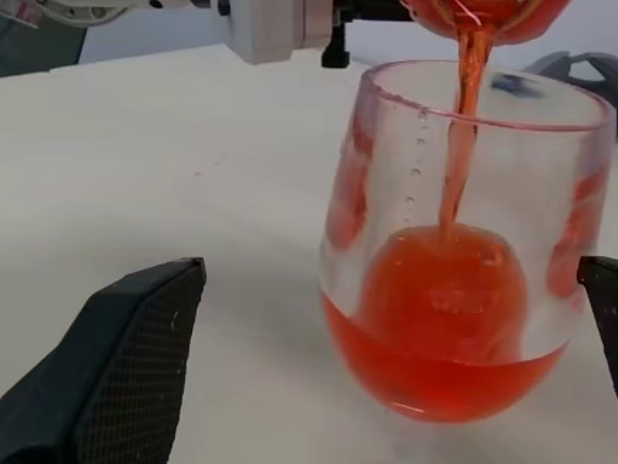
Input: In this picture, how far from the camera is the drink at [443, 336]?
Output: 13.8 cm.
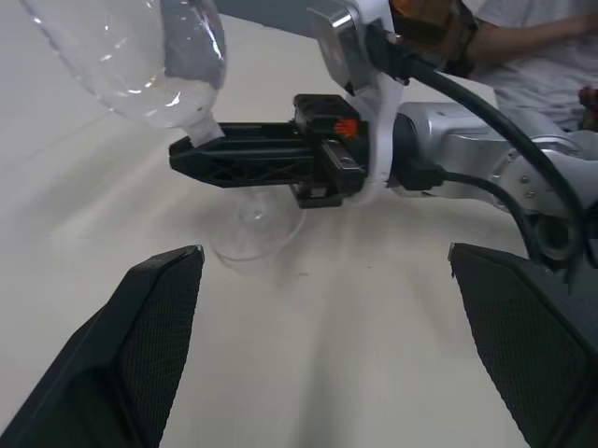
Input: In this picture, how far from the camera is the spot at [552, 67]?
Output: 89.2 cm.
